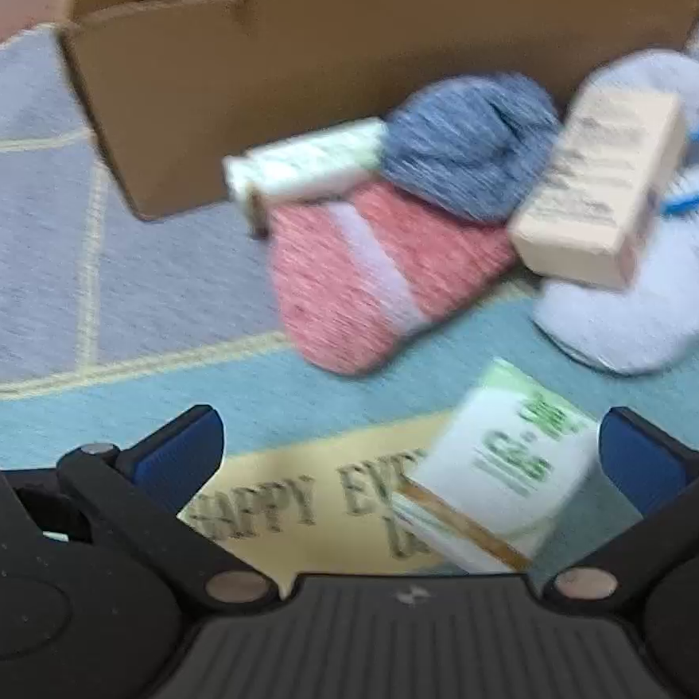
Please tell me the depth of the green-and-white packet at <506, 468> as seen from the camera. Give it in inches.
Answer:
about 6.8 inches
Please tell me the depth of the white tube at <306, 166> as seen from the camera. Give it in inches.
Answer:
about 8.4 inches
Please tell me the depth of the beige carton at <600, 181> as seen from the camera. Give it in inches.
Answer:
about 7.6 inches
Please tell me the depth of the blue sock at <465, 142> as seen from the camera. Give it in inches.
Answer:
about 7.2 inches
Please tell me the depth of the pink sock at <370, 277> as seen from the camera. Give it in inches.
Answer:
about 7.7 inches
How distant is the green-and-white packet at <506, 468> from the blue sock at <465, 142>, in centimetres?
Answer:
about 10.1 centimetres
